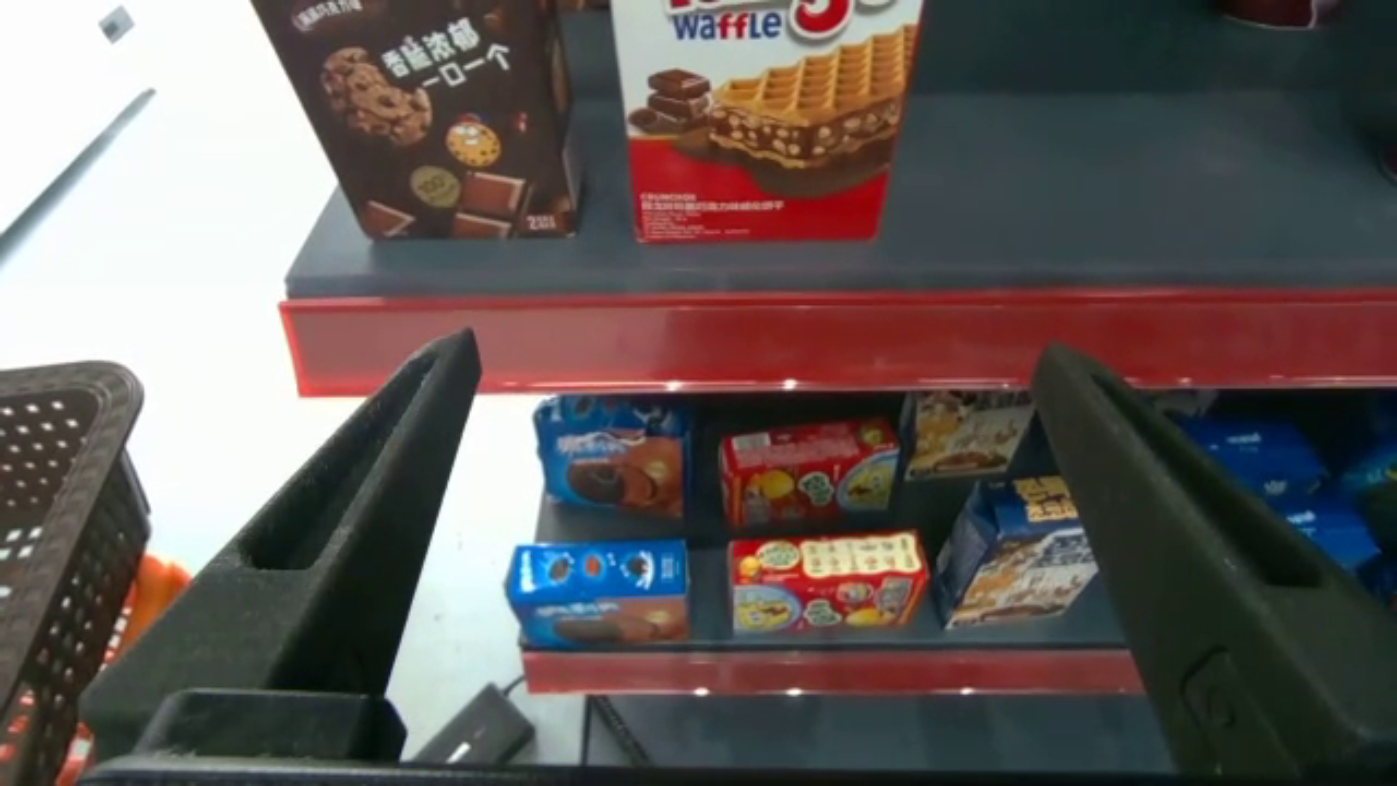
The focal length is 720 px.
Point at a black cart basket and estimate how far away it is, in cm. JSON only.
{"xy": [55, 546], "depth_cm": 26.2}
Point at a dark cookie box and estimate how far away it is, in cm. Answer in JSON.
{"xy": [426, 110], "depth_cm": 22.7}
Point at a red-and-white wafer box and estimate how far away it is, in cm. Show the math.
Pixel: (765, 110)
Endpoints: (625, 121), (900, 121)
Size in pixels = 900 - 625 = 275 px
Physical size ≈ 9.1 cm
Depth = focal length · physical size / size in pixels = 720 · 9.1 / 275 = 23.8 cm
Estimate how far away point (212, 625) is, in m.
0.071
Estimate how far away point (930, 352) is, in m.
0.261
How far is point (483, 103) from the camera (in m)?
0.224
